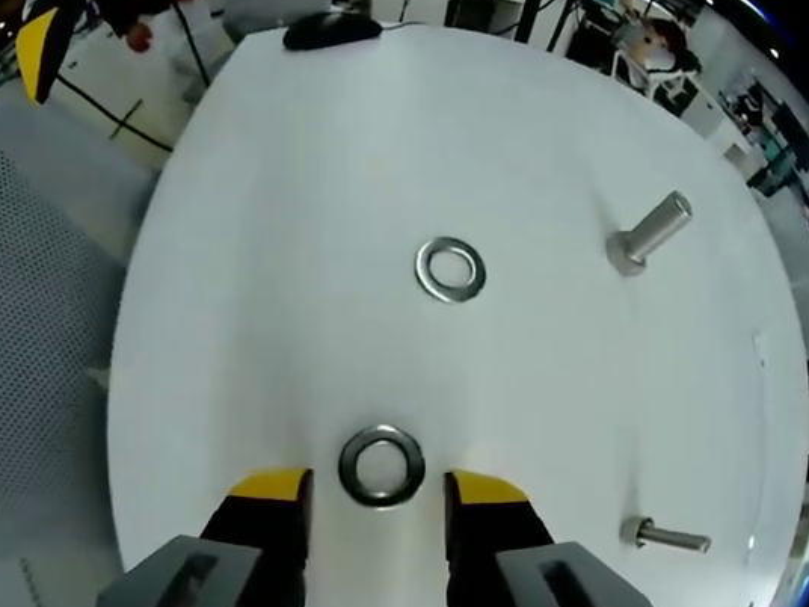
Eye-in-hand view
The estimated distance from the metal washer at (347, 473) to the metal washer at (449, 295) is 8.9cm.
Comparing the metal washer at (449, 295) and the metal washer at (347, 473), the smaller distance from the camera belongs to the metal washer at (347, 473).
